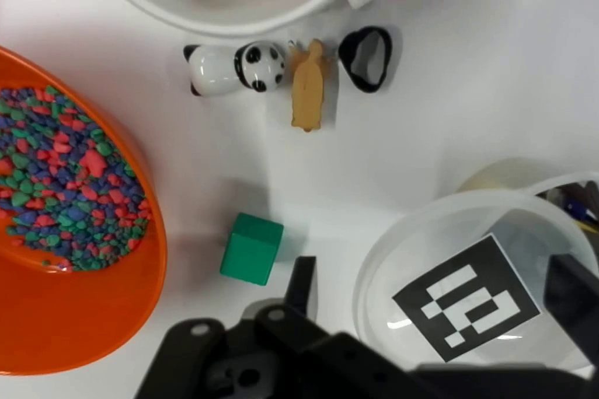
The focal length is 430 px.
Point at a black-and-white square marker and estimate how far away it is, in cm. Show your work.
Location: (406, 297)
Edge pixels: (418, 331), (515, 273)
Apparent span = sqrt((515 - 418)**2 + (331 - 273)**2) = 113 px
Real span ~ 5.8 cm
Depth = focal length * real span / apparent span = 430 * 5.8 / 113 = 22.1 cm
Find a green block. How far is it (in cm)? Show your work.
Location: (250, 250)
Edge pixels: (242, 280), (261, 218)
Apparent span = sqrt((261 - 242)**2 + (280 - 218)**2) = 65 px
Real span ~ 3.9 cm
Depth = focal length * real span / apparent span = 430 * 3.9 / 65 = 25.8 cm
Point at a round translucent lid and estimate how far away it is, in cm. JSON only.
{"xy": [379, 291], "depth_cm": 21.9}
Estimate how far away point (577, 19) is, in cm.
23.8
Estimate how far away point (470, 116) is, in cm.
25.3
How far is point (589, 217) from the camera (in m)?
0.219
